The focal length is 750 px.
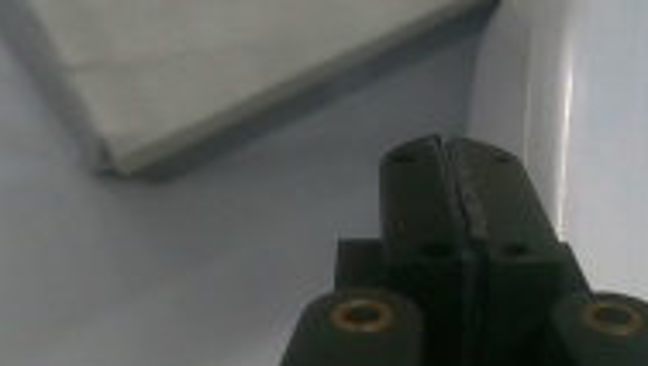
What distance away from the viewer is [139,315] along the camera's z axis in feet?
0.477

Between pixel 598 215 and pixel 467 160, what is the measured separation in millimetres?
24

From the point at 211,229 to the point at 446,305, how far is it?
0.260 ft

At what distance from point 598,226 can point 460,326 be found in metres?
0.020

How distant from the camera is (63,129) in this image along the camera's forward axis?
0.502ft

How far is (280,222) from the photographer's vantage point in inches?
6.02

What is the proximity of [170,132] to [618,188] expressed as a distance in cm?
8.2

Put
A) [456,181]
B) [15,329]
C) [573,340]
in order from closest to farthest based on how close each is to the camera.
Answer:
[573,340] → [456,181] → [15,329]

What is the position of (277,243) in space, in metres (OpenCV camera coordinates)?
(-0.009, 0.012, 0.152)

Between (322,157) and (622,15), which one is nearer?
(622,15)

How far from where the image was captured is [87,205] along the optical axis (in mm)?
150

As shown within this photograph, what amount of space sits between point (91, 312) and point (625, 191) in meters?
0.100

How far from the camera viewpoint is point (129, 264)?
0.148m

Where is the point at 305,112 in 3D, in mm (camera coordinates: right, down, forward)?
(-4, -15, 160)

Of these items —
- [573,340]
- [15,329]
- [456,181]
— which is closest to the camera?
[573,340]

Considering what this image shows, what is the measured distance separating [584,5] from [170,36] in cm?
7.8

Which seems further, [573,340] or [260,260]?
[260,260]

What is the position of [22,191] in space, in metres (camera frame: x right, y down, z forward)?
(-0.057, 0.002, 0.149)

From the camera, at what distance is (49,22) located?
0.144m

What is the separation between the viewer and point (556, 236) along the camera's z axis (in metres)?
0.083

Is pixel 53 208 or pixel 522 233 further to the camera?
pixel 53 208

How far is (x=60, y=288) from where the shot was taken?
14.5cm

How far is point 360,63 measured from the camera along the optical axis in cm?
16.4
